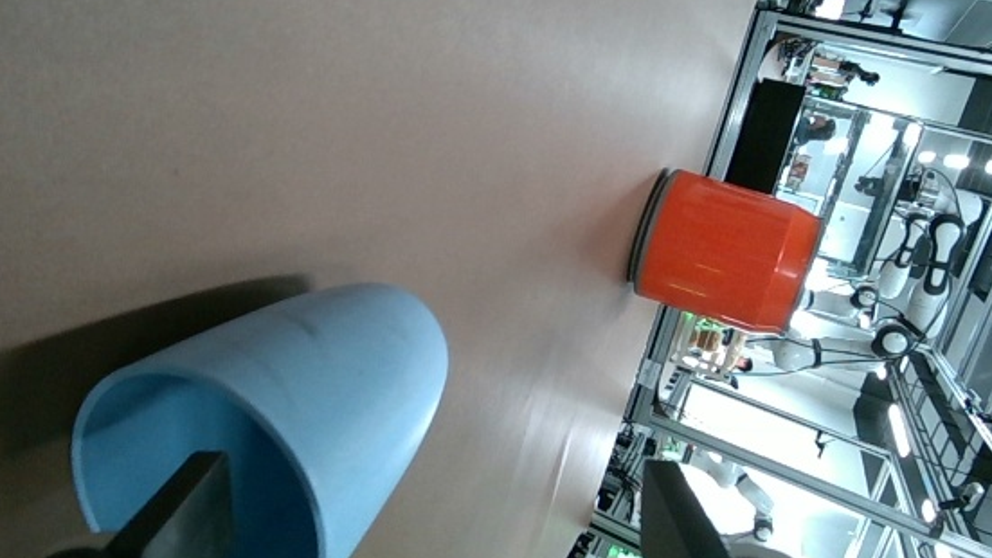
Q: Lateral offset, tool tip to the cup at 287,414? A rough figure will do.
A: About 4 centimeters to the left.
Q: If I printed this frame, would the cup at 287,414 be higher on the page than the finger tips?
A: Yes.
